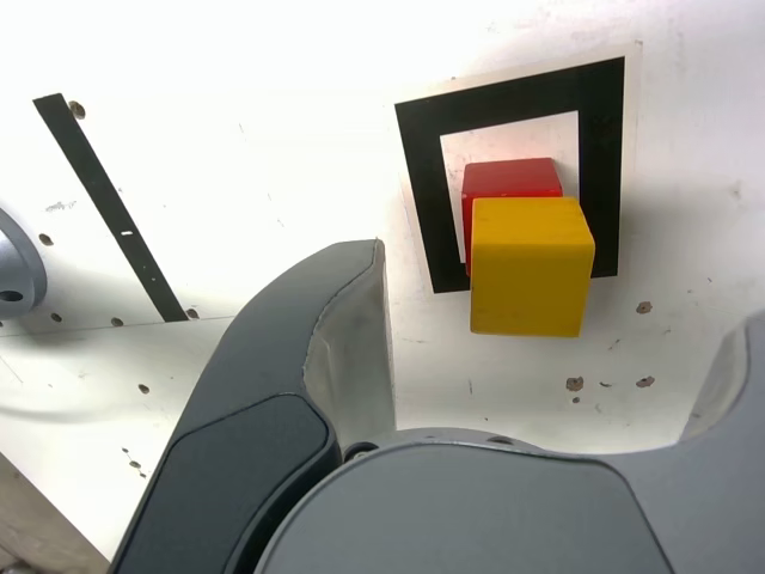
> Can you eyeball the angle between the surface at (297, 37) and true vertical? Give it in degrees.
about 90°
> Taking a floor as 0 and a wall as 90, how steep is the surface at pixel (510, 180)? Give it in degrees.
about 90°
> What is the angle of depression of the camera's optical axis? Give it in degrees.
about 55°
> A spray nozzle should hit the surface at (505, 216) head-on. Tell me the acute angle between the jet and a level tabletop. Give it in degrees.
about 2°
